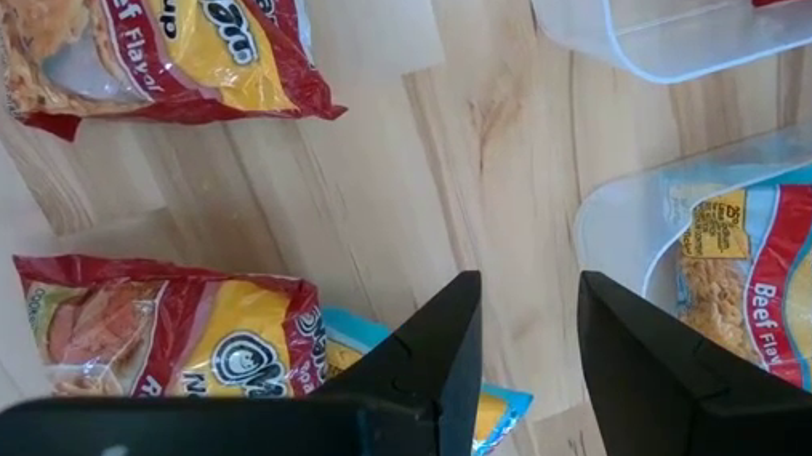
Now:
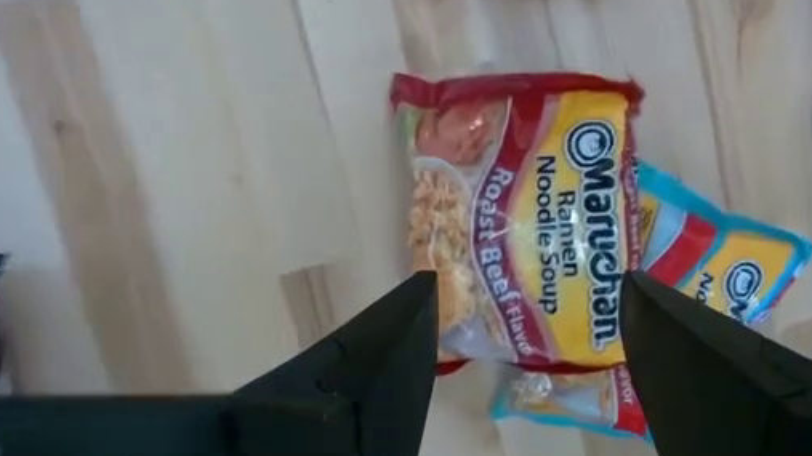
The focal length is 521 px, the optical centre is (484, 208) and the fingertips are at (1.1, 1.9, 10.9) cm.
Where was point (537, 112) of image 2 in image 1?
[190, 309]
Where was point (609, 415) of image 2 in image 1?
out of view
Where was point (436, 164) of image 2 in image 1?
[76, 368]
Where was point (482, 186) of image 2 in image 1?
[134, 392]
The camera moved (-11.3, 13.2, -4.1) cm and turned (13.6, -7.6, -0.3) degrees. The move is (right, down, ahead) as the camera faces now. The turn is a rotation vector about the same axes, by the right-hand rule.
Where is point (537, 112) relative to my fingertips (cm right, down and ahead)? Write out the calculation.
Same point in image 1: (190, 309)
Lens distortion: small
Without the rotation = (190, 309) rotated by (-13.6, 7.6, 0.3) degrees = (257, 433)
Disparity in y = 433 - 112 = 321 px
Pixels from centre = 433 - 208 = 225 px
Depth = (focal length × move down - pixels from centre × move ahead) / disparity = (521 × 13.2 - 225 × (-4.1)) / 321 = (6877.2 - (-922.5)) / 321 = 7799.7 / 321 = 24.3 cm
Right of the camera = (x - centre x) × depth / focal length = (537 - 484) × 24.3 / 521 = 2.5 cm
Down from the camera = (y - centre y) × depth / focal length = (112 - 208) × 24.3 / 521 = -4.5 cm
From the fingertips = (right, down, depth) - fingertips = (2.5, -4.5, 24.3) - (1.1, 1.9, 10.9) = (1.4, -6.4, 13.4) cm
If I closed now, would that point be between the fingertips? no
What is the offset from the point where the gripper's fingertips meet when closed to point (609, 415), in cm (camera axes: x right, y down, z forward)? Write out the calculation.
Same point in image 1: out of view, so can't triangulate
Depth by eye ≈ 26.8 cm
Right of the camera = (x - centre x) × depth / focal length = (609 - 484) × 26.8 / 521 = 6.4 cm
Down from the camera = (y - centre y) × depth / focal length = (415 - 208) × 26.8 / 521 = 10.6 cm
From the fingertips = (right, down, depth) - fingertips = (6.4, 10.6, 26.8) - (1.1, 1.9, 10.9) = (5.3, 8.7, 15.9) cm
If I closed now, would that point be between the fingertips? no
